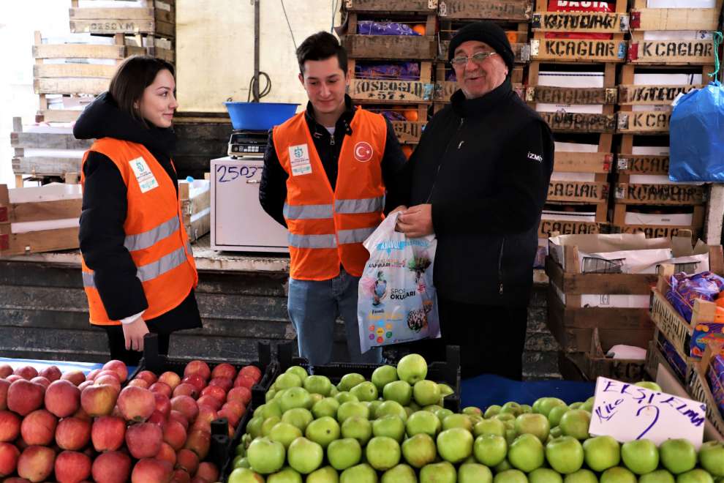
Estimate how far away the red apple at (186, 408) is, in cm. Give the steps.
Opposite edges: (171, 407), (198, 407)
Real size ≈ 7.3 cm
Size in the image = 198 - 171 = 27 px
Focal length ≈ 640 px
Distance = focal length · real size / size in the image = 640 · 7.3 / 27 = 173.0 cm
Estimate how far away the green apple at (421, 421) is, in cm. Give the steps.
Opposite edges: (406, 423), (440, 423)
Real size ≈ 7.9 cm
Size in the image = 440 - 406 = 34 px
Distance = focal length · real size / size in the image = 640 · 7.9 / 34 = 148.7 cm
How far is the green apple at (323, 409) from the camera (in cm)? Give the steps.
Opposite edges: (311, 407), (338, 407)
Real size ≈ 6.6 cm
Size in the image = 338 - 311 = 27 px
Distance = focal length · real size / size in the image = 640 · 6.6 / 27 = 156.4 cm
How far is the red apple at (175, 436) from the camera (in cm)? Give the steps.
Opposite edges: (175, 420), (175, 449)
Real size ≈ 7.1 cm
Size in the image = 449 - 420 = 29 px
Distance = focal length · real size / size in the image = 640 · 7.1 / 29 = 156.7 cm
